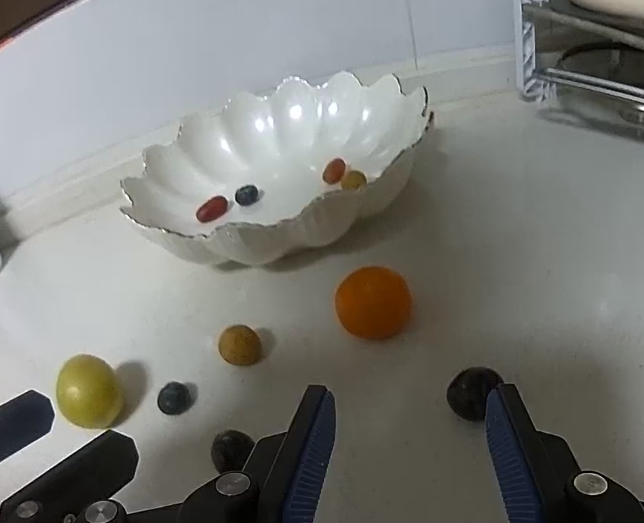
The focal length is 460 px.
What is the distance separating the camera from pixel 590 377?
21.2 cm

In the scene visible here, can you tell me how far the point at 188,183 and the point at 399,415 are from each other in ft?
1.082

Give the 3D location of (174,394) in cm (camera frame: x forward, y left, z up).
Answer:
(26.7, 9.4, -8.0)

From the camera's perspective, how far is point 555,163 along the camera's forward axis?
37.7 centimetres

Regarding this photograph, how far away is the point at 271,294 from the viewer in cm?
33.4

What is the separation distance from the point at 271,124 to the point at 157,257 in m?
0.192

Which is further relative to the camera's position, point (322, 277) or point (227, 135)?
point (227, 135)

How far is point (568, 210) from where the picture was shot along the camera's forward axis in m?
0.323

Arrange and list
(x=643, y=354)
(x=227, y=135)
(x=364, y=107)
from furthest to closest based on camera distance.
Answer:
(x=227, y=135), (x=364, y=107), (x=643, y=354)

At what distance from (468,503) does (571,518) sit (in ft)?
0.459

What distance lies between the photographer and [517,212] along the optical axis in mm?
336

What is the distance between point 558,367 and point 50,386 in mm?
371

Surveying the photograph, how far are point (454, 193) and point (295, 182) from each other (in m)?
0.152

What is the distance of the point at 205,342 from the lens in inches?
12.35

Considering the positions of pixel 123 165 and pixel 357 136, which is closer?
pixel 357 136

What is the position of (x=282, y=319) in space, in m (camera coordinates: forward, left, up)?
(0.310, 0.027, -0.039)

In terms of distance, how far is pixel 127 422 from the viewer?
0.274m

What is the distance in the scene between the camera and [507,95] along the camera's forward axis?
514 millimetres

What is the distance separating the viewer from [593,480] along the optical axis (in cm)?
6.6

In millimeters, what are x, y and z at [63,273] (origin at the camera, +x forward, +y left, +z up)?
(448, 287, -11)

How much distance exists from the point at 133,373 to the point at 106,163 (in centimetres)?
33.1

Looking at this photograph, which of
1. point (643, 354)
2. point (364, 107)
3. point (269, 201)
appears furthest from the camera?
point (364, 107)

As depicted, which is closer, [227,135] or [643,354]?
[643,354]
